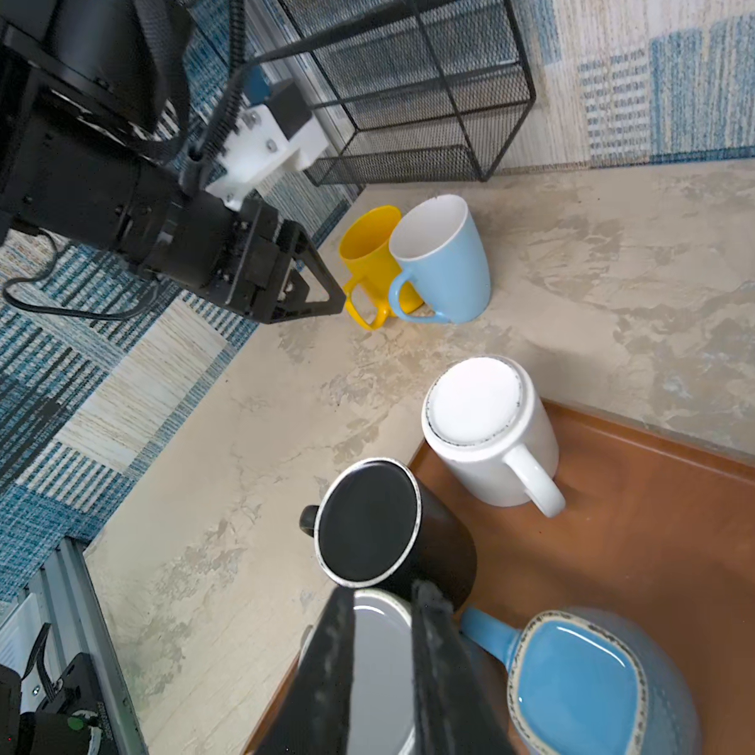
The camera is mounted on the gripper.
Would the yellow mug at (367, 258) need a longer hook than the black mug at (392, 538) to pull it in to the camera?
Yes
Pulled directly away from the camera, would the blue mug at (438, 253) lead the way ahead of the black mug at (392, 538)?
Yes
